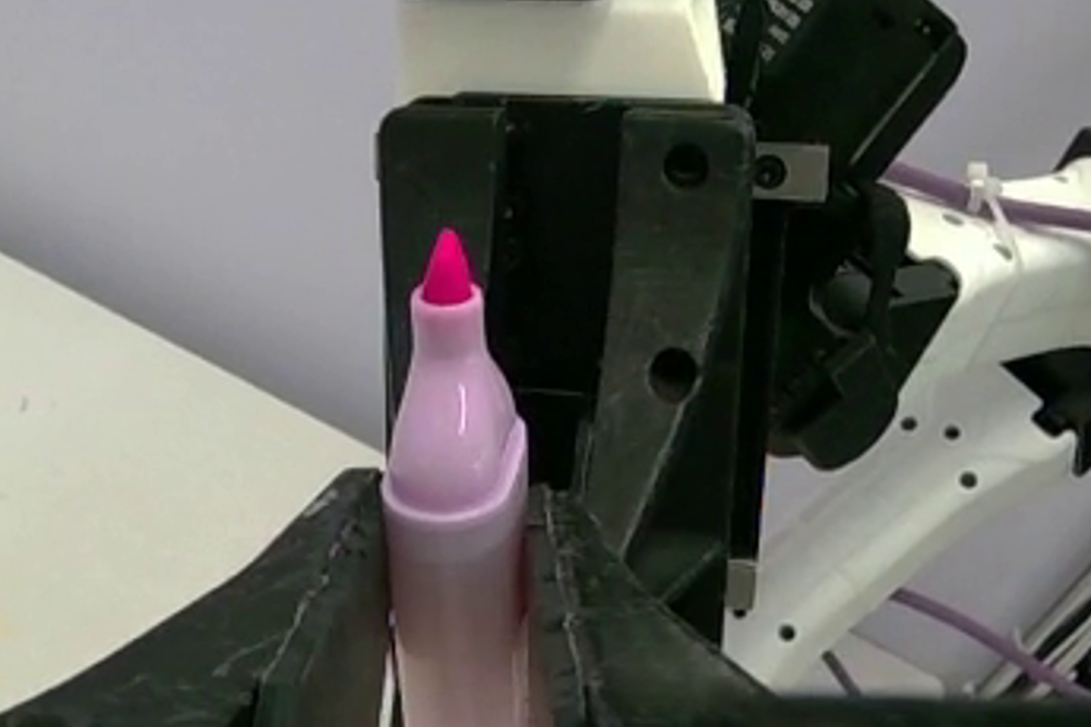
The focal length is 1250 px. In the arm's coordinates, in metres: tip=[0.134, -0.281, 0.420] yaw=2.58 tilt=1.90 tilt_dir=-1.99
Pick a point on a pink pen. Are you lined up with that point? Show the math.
Pink pen: pixel (460, 437)
Spot straight below the gripper: below the image
Gap right in the image ≈ -0.006 m
Gap up in the image ≈ -0.013 m, ignoring height (the point only appears above the landing spot because of the viewpoint)
Image right, in the arm's axes = (cos(yaw), sin(yaw)) = (cos(2.58), sin(2.58)) = (-0.846, 0.533)
Image up, in the arm's axes = (-sin(yaw), cos(yaw)) = (-0.533, -0.846)
Move = gap right × image right + gap up × image up = -0.006 × (-0.846, 0.533) + (-0.013) × (-0.533, -0.846) = (0.012, 0.008) m
Goal = tip + move = (0.134, -0.281) + (0.012, 0.008) = (0.146, -0.273) m
Length of the move = √(0.012² + 0.008²) = 0.014 m
Lined up (within 0.02 m)? 0.014 < 0.02, so yes
